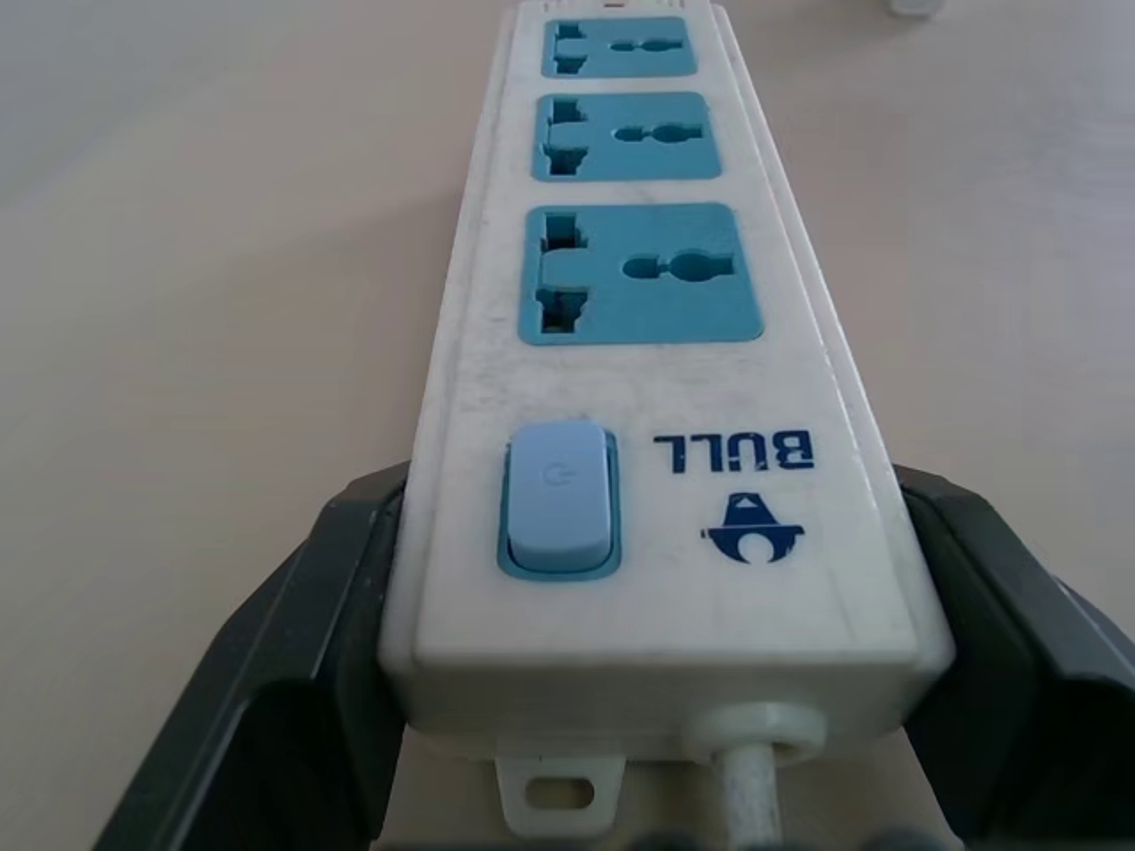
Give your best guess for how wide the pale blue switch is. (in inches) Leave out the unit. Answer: 0.4
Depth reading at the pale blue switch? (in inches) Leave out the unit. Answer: 2.8
